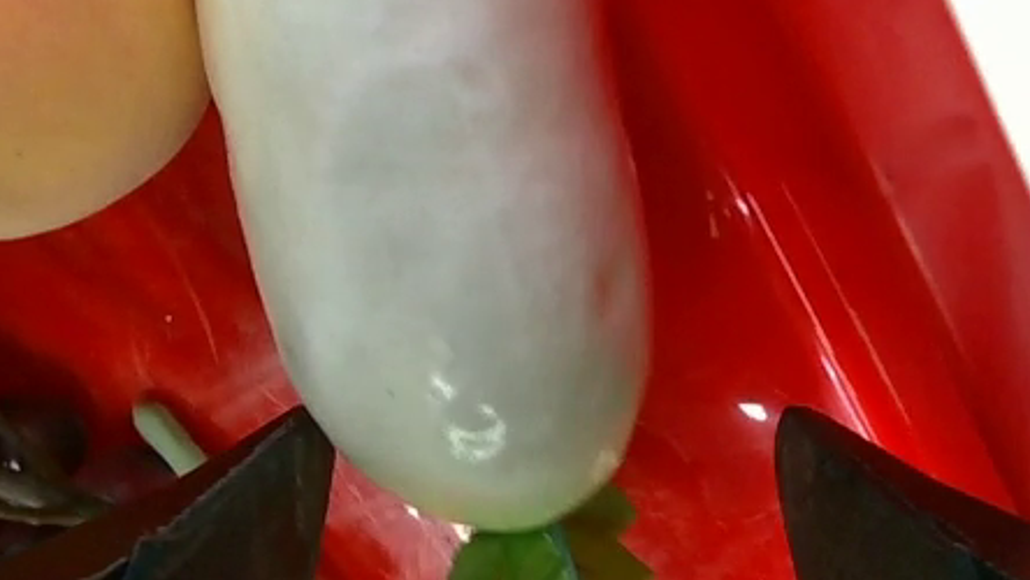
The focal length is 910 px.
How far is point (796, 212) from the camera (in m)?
0.16
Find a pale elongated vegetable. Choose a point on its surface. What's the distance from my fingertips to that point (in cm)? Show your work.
Where the fingertips would meet: pixel (550, 430), depth ≈ 14.9 cm
Pale elongated vegetable: pixel (418, 140), depth ≈ 10.7 cm
Forward = object depth − fingertip depth = 10.7 − 14.9 = -4.2 cm
Right of the fingertips ≈ -1.5 cm
Down from the fingertips ≈ -3.9 cm
Straight-line distance = √(forward² + right² + down²) = √((-4.2)² + (-1.5)² + (-3.9)²) = 5.9 cm
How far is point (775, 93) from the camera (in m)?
0.15
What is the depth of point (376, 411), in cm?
12.0
